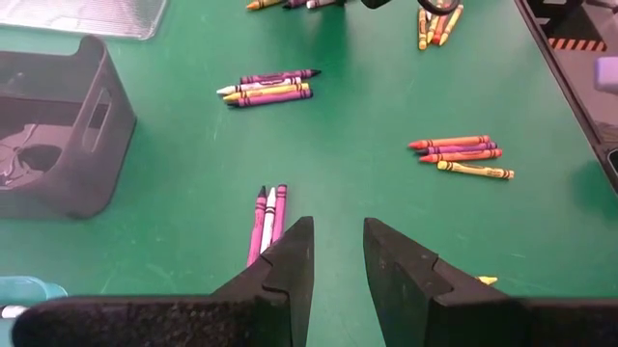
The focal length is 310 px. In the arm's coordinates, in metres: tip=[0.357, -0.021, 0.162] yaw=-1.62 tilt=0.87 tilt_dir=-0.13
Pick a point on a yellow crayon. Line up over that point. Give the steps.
Yellow crayon: at (445, 165)
Going straight down, the gripper lands at: (306, 299)
Gap right in the image: about 0.139 m
Gap up in the image: about 0.129 m
Image right, in the arm's axes = (cos(yaw), sin(yaw)) = (cos(-1.62), sin(-1.62)) = (-0.049, -0.999)
Image up, in the arm's axes = (-sin(yaw), cos(yaw)) = (0.999, -0.049)
Move = gap right * image right + gap up * image up = 0.139 * (-0.049, -0.999) + 0.129 * (0.999, -0.049) = (0.122, -0.145) m
Goal = tip + move = (0.357, -0.021) + (0.122, -0.145) = (0.479, -0.166) m
Length of the move = sqrt(0.122^2 + (-0.145)^2) = 0.189 m
Already lined up (within 0.02 m)? 0.189 >= 0.02, so no
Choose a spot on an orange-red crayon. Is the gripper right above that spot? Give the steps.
Orange-red crayon: at (490, 153)
Going straight down, the gripper lands at: (306, 299)
Gap right in the image: about 0.192 m
Gap up in the image: about 0.146 m
Image right, in the arm's axes = (cos(yaw), sin(yaw)) = (cos(-1.62), sin(-1.62)) = (-0.049, -0.999)
Image up, in the arm's axes = (-sin(yaw), cos(yaw)) = (0.999, -0.049)
Move = gap right * image right + gap up * image up = 0.192 * (-0.049, -0.999) + 0.146 * (0.999, -0.049) = (0.136, -0.199) m
Goal = tip + move = (0.357, -0.021) + (0.136, -0.199) = (0.493, -0.220) m
Length of the move = sqrt(0.136^2 + (-0.199)^2) = 0.241 m
Lined up (within 0.02 m)? 0.241 >= 0.02, so no
